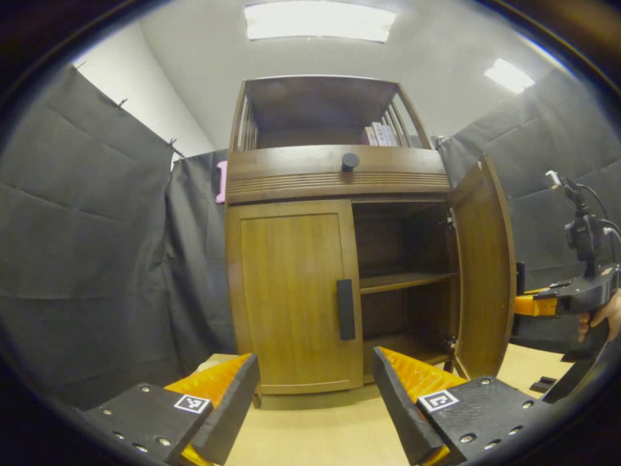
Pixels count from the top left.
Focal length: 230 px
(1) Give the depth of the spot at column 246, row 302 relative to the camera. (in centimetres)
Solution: 30.2 centimetres
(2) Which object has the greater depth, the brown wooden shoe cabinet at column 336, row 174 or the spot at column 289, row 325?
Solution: The brown wooden shoe cabinet at column 336, row 174
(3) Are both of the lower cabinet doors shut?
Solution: No, the right-hand door is standing open.
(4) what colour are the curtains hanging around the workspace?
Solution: The curtains are black.
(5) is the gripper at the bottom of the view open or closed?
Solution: It's open
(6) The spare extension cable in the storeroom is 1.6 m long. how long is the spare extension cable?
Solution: 1.6 m
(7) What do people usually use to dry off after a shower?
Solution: A towel
